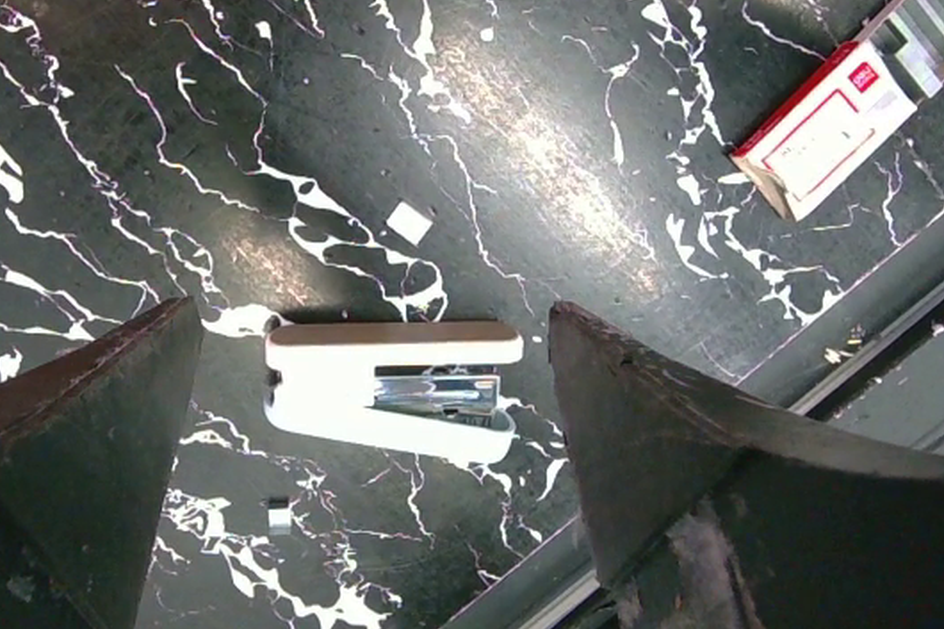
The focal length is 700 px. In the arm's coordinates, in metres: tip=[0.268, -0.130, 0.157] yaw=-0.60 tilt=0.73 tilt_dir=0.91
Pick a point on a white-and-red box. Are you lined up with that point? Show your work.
White-and-red box: pixel (852, 104)
Where the gripper would land if lowered vertically: (353, 223)
Offset right in the picture ≈ 0.206 m
Offset up in the picture ≈ 0.054 m
Picture right, in the arm's axes = (cos(yaw), sin(yaw)) = (cos(-0.60), sin(-0.60)) = (0.825, -0.565)
Picture up, in the arm's axes = (-sin(yaw), cos(yaw)) = (0.565, 0.825)
Move = offset right × picture right + offset up × picture up = 0.206 × (0.825, -0.565) + 0.054 × (0.565, 0.825) = (0.200, -0.072) m
Goal = tip + move = (0.268, -0.130) + (0.200, -0.072) = (0.468, -0.202) m
Length of the move = √(0.200² + (-0.072)²) = 0.213 m
Lined up (within 0.02 m)? 0.213 ≥ 0.02, so no
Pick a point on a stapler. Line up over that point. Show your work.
Stapler: pixel (398, 387)
Where the gripper would land if lowered vertically: (353, 223)
Offset right in the picture ≈ 0.017 m
Offset up in the picture ≈ -0.064 m
Picture right, in the arm's axes = (cos(yaw), sin(yaw)) = (cos(-0.60), sin(-0.60)) = (0.825, -0.565)
Picture up, in the arm's axes = (-sin(yaw), cos(yaw)) = (0.565, 0.825)
Move = offset right × picture right + offset up × picture up = 0.017 × (0.825, -0.565) + (-0.064) × (0.565, 0.825) = (-0.022, -0.062) m
Goal = tip + move = (0.268, -0.130) + (-0.022, -0.062) = (0.246, -0.192) m
Length of the move = √((-0.022)² + (-0.062)²) = 0.066 m
Already lined up (within 0.02 m)? 0.066 ≥ 0.02, so no
